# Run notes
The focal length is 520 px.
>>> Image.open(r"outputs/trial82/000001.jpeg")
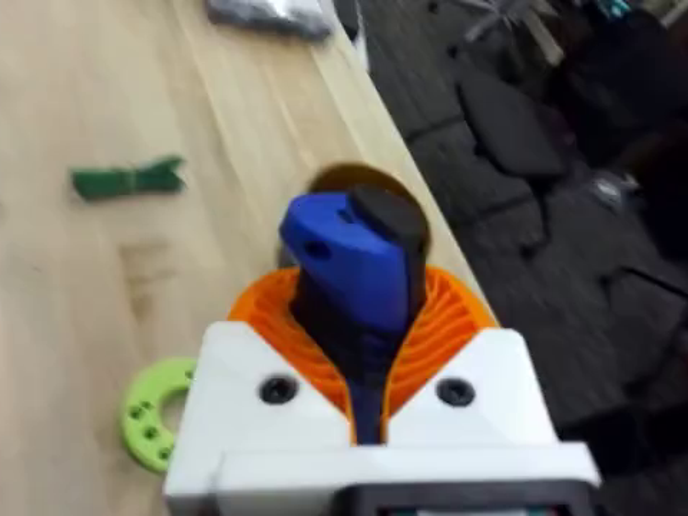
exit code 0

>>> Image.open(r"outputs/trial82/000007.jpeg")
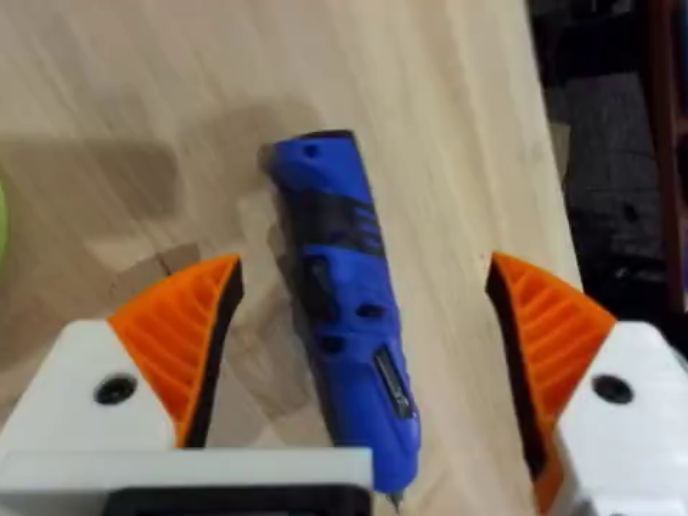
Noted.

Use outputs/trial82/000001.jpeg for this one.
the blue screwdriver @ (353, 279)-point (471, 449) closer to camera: point (471, 449)
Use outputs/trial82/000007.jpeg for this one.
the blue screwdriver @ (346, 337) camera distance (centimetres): 26
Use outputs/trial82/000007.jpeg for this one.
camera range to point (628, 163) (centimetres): 240
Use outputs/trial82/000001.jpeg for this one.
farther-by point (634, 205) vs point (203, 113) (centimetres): 223
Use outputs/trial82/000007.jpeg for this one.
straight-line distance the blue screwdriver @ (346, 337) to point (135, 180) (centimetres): 12
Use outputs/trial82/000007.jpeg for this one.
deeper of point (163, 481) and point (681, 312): point (681, 312)
